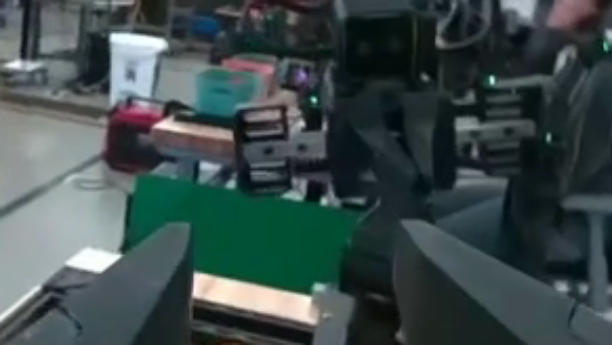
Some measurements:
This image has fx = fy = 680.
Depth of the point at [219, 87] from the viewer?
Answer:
6.7 feet
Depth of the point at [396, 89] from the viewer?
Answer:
1.4 feet
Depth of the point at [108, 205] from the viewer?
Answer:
11.8 feet
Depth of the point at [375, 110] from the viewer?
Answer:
1.3 feet
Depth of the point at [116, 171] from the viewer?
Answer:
13.8 feet
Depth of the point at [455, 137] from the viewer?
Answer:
1.4 feet
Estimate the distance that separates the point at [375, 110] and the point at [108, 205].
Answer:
11.1 feet
